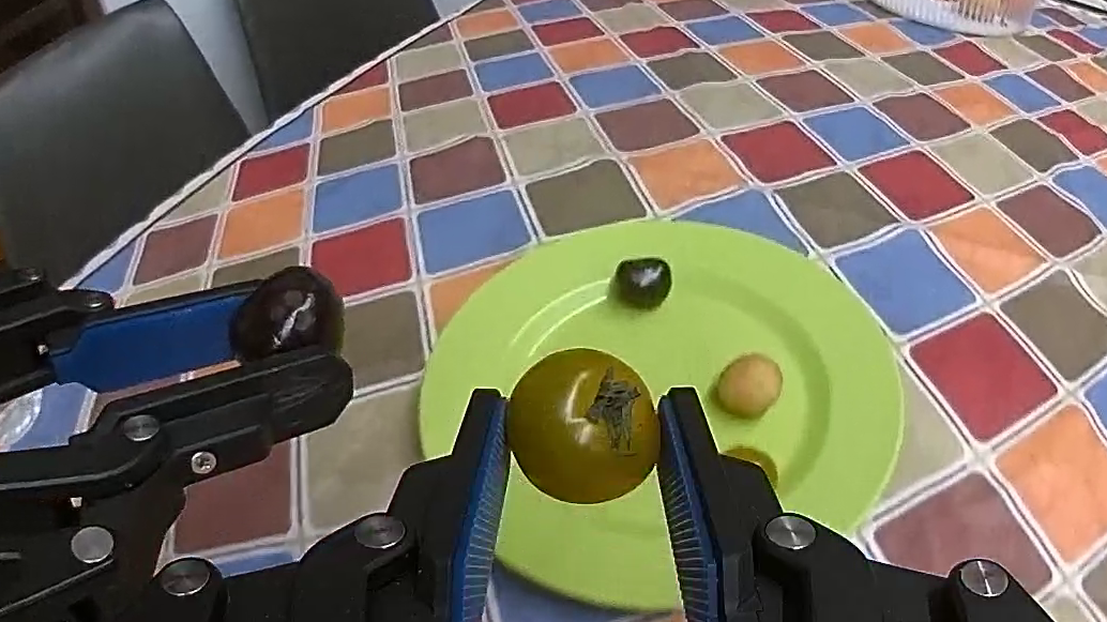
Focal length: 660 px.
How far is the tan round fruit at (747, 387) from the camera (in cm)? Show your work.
True size ~ 3.0 cm
Edges: (725, 409), (773, 362)
Size in the image = sqrt((773 - 725)**2 + (409 - 362)**2) = 67 px
Distance = focal length * true size / size in the image = 660 * 3.0 / 67 = 29.6 cm
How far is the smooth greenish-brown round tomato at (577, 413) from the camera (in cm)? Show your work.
True size ~ 2.8 cm
Edges: (557, 353), (606, 500)
Size in the image = sqrt((606 - 557)**2 + (500 - 353)**2) = 155 px
Distance = focal length * true size / size in the image = 660 * 2.8 / 155 = 11.9 cm
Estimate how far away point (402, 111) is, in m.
0.564
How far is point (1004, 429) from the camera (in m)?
0.261
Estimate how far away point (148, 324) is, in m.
0.127
